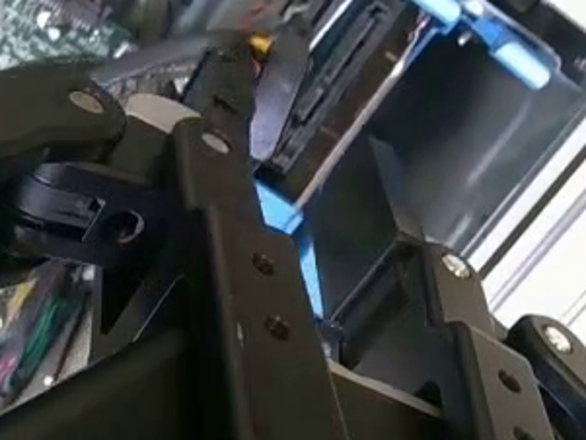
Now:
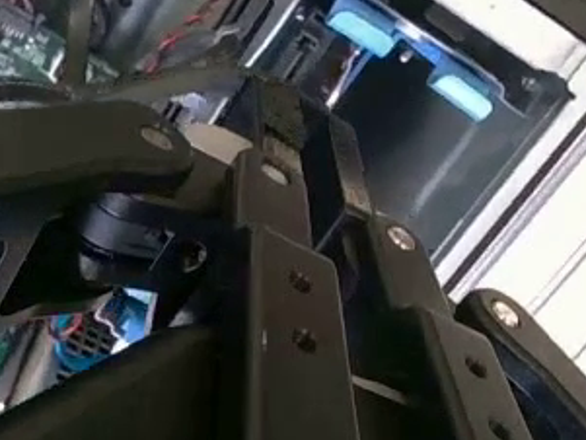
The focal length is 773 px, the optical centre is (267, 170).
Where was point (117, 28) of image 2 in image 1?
[178, 24]
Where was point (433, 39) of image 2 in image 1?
[496, 12]
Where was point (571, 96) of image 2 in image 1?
out of view
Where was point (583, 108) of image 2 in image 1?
out of view
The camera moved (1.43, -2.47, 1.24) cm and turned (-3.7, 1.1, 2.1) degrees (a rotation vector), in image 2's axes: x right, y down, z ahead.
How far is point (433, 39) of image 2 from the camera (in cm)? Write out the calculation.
Match in image 1: (496, 12)
Lens distortion: small
Without the rotation = (496, 12) rotated by (3.7, -1.1, -2.1) degrees = (477, -48)
Parallax in y = -48 − 39 = -87 px
Pixels from centre = -48 − 170 = -218 px
Depth = (focal length × move down − pixels from centre × move ahead) / parallax = (773 × (-2.47) − (-218) × 1.24) / (-87) = (-1909.31 − (-270.32)) / (-87) = -1638.99 / (-87) = 18.8 cm
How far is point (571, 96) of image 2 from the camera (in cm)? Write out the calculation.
Match in image 1: out of view, so can't triangulate
Depth ≈ 18.2 cm
